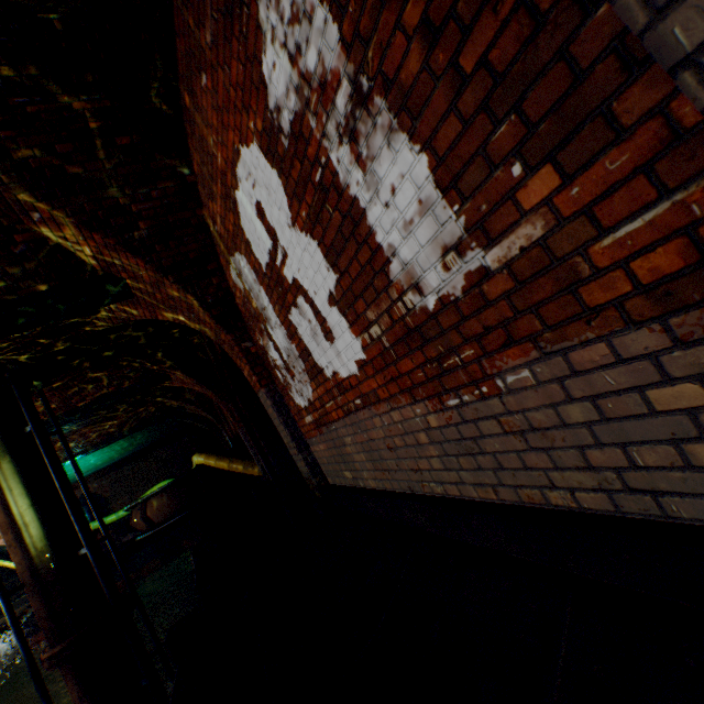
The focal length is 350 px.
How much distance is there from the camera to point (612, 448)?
1.24m

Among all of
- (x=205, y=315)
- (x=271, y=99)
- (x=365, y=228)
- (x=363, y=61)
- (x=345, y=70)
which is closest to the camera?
(x=363, y=61)

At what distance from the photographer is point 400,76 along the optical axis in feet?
4.31

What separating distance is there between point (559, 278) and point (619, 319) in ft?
0.69

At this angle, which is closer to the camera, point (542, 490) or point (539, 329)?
point (539, 329)

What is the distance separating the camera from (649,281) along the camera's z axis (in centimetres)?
95

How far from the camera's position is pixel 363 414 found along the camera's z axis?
286 centimetres

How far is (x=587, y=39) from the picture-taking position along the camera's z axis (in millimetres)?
855

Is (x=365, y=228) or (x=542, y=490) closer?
(x=542, y=490)

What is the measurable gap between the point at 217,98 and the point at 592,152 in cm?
277

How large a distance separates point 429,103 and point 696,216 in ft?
2.94

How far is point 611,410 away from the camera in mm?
1186

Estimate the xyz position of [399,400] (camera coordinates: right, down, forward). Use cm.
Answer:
(31, 32, 230)

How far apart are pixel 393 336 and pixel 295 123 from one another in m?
1.32

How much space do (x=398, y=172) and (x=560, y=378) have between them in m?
1.06

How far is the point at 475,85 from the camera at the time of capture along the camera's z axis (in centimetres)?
111

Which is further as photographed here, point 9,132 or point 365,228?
point 9,132

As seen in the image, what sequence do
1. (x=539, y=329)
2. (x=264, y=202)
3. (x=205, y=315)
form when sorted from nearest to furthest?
(x=539, y=329) → (x=264, y=202) → (x=205, y=315)

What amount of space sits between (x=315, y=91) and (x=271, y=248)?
142 cm

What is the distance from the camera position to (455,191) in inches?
52.2

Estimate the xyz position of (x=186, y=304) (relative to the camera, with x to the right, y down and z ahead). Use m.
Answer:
(-2.21, -0.64, 4.69)

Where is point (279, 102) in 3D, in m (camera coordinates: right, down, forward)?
(-0.41, -1.43, 2.02)

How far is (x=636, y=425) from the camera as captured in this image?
1.14 m
